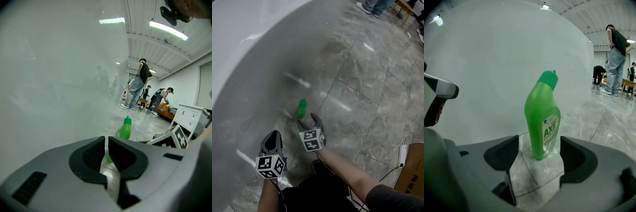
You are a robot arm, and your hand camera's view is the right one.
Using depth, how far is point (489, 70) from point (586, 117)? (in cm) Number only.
50.9

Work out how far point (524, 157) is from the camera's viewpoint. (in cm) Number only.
17.8

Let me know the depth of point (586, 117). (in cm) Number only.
29.2

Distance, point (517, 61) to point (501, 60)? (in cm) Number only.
4.7

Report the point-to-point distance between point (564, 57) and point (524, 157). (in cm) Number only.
43.0

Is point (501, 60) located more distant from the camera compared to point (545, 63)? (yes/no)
no

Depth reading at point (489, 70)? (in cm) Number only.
14.8

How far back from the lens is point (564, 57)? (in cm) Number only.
21.1

